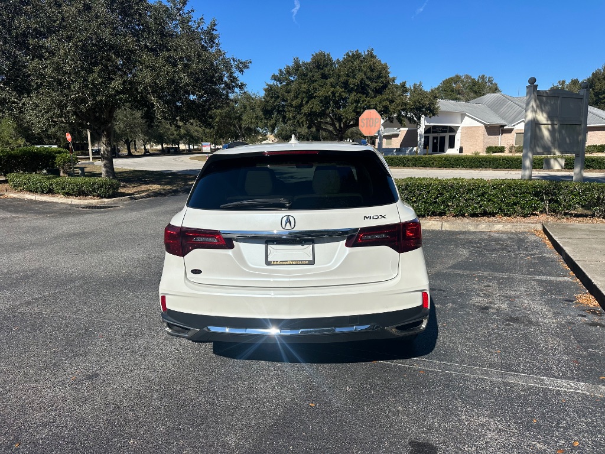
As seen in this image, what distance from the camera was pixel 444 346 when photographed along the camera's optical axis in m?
4.02

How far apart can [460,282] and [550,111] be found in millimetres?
7378

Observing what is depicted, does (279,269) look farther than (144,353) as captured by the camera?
No

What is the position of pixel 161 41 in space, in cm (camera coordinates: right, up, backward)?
(-530, 696, -1694)

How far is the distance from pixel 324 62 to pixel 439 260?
38241 mm

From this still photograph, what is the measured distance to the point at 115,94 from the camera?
15.6 metres

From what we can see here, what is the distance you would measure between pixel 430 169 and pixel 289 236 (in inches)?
1233

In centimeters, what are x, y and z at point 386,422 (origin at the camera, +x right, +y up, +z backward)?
(54, -126, -291)

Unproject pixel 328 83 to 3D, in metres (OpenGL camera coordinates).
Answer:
(2.26, 12.58, -39.56)

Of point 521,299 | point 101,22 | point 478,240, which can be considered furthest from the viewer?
point 101,22

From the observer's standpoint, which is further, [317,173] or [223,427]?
[317,173]

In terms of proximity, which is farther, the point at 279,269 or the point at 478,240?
the point at 478,240

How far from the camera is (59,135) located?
5066 cm

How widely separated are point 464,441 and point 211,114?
20701mm

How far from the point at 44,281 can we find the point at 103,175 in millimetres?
14773

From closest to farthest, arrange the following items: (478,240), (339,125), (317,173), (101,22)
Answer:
(317,173) < (478,240) < (101,22) < (339,125)

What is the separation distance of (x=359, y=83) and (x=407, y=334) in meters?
38.9

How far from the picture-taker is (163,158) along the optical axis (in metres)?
61.3

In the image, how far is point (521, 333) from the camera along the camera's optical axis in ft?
14.1

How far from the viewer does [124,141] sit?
239 feet

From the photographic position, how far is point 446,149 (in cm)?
5034

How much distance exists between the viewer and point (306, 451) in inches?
103

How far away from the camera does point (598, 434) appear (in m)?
2.73
